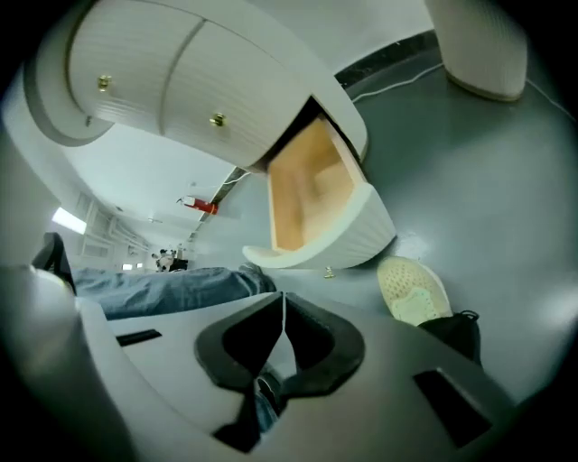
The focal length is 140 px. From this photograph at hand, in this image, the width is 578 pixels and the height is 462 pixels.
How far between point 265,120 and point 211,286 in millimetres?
482

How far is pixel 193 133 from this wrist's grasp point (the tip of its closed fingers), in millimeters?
317

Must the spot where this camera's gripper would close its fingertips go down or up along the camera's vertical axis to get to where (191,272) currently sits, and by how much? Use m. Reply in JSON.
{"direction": "down", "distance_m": 0.094}

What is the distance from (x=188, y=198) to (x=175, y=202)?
0.47m

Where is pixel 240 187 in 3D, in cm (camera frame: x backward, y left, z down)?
(-112.8, 41.8, -36.8)

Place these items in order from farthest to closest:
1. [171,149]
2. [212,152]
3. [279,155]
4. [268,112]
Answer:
[171,149] > [279,155] > [212,152] > [268,112]

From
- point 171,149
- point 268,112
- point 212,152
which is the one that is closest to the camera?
point 268,112

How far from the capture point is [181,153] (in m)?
0.83

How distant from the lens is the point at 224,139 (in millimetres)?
228

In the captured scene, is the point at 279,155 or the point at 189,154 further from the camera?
the point at 189,154

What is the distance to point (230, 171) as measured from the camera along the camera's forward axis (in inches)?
42.18

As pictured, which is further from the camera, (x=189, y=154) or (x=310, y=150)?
(x=189, y=154)

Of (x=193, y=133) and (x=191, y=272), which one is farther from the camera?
(x=191, y=272)

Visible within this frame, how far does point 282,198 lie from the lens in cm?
39.1

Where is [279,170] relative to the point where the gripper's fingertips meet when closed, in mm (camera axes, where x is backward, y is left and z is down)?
(-317, 23, -246)

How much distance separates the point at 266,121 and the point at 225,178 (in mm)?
1127

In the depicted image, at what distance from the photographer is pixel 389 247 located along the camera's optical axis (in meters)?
0.29

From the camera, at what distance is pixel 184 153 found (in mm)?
837

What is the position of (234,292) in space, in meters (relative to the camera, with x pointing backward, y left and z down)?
(-0.448, 0.195, 0.229)

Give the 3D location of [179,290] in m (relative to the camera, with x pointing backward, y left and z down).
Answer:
(-0.320, 0.323, 0.180)

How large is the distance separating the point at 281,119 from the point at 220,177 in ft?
3.77

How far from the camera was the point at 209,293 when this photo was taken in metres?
0.38

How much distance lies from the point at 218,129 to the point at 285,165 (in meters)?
0.25

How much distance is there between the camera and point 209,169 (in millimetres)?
1034

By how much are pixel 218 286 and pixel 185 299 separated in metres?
0.11

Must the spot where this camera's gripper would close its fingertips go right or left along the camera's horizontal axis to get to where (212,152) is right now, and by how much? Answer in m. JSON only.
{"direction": "left", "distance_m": 0.164}

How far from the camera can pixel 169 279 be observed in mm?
324
